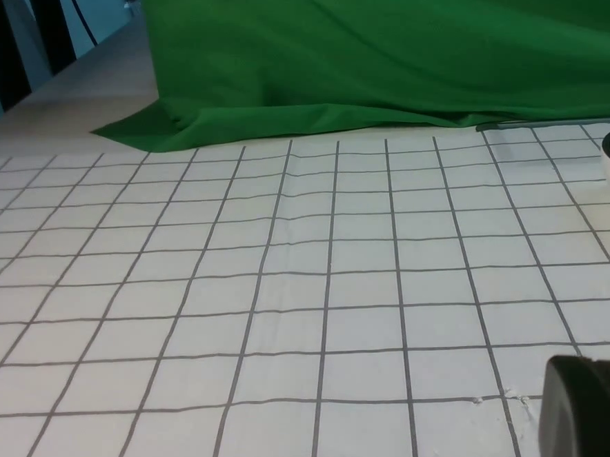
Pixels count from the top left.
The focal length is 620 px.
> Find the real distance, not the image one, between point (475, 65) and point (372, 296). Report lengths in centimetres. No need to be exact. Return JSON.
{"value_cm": 31}
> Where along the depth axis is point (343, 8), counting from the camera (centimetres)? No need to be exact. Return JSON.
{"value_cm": 59}
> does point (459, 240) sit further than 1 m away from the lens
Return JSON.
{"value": false}
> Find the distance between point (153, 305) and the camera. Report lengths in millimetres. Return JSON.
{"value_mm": 412}
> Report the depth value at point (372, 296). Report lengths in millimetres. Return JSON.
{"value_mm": 394}
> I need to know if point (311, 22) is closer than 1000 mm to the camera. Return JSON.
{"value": true}
